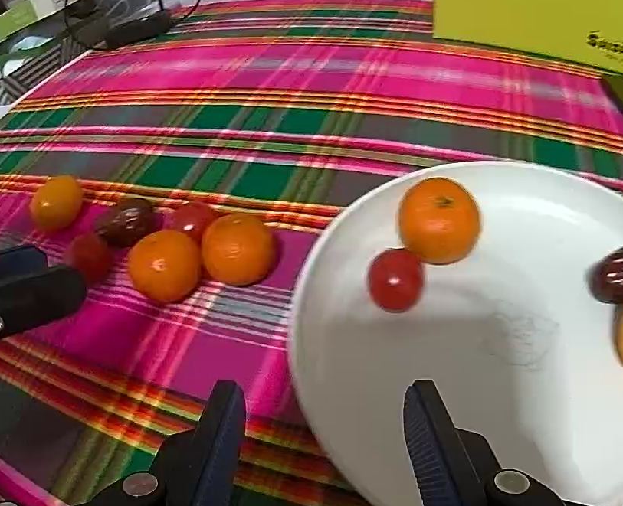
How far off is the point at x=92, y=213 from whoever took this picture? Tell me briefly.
About 11.4 in from the camera.

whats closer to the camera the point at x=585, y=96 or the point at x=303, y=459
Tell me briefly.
The closer one is the point at x=303, y=459.

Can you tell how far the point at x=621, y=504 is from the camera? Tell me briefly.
Around 4.9 in.

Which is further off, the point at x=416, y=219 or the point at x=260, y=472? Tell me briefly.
The point at x=416, y=219 is further away.

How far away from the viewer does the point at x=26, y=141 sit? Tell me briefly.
It's 15.8 in away.

